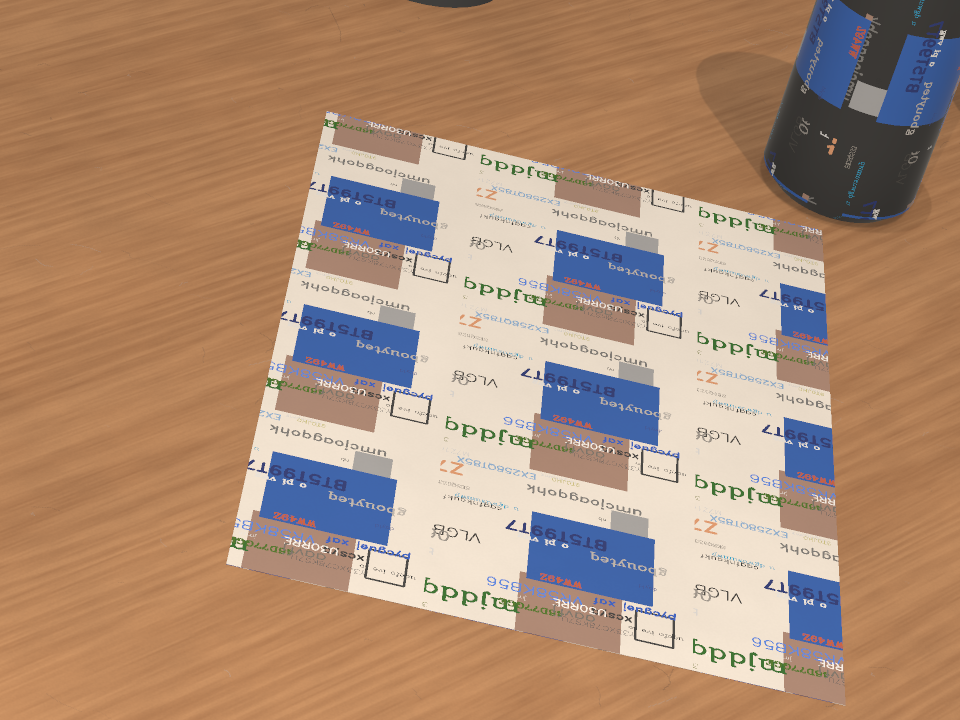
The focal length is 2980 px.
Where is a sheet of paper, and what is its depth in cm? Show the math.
Location: (553, 411)
Opposite edges: (277, 337), (833, 465)
Size in the image = √((833 - 277)² + (465 - 337)²) = 571 px
Real size ≈ 21.0 cm
Depth = focal length × real size / size in the image = 2980 × 21.0 / 571 = 109.6 cm
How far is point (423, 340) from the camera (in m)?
1.100
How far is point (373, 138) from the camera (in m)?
1.207
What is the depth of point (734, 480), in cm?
107.5
